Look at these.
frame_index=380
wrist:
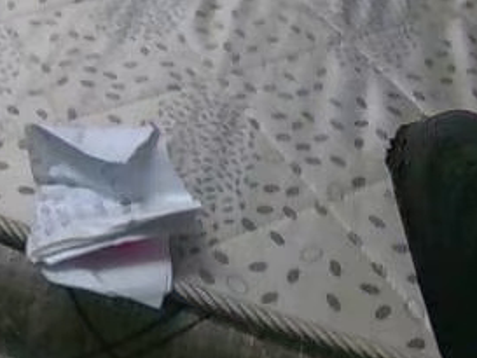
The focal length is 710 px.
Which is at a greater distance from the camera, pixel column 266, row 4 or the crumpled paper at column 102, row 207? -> pixel column 266, row 4
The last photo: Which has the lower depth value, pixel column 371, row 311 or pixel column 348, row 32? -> pixel column 371, row 311
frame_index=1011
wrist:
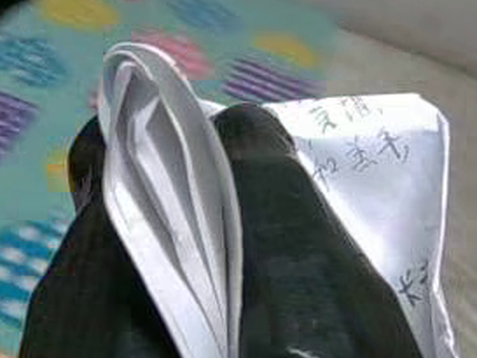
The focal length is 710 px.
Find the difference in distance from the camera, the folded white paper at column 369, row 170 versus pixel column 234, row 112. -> 2.1 centimetres
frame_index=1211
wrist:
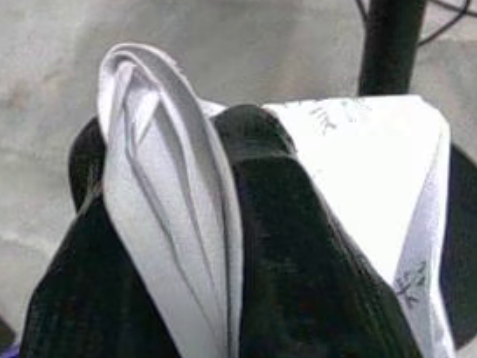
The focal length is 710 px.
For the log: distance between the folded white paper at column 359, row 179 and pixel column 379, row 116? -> 1.2 centimetres
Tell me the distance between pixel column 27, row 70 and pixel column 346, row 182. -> 85.0 centimetres
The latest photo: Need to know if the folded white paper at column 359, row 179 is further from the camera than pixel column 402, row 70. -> no
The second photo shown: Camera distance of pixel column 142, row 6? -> 105.3 centimetres
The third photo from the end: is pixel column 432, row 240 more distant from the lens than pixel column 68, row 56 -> no
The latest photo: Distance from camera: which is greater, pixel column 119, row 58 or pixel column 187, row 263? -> pixel column 119, row 58
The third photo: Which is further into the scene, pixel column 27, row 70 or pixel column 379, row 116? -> pixel column 27, row 70
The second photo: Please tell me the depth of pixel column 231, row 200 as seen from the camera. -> 6.5 centimetres
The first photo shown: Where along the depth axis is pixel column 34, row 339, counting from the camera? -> 32.8 centimetres
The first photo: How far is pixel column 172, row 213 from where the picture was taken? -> 30.8 centimetres
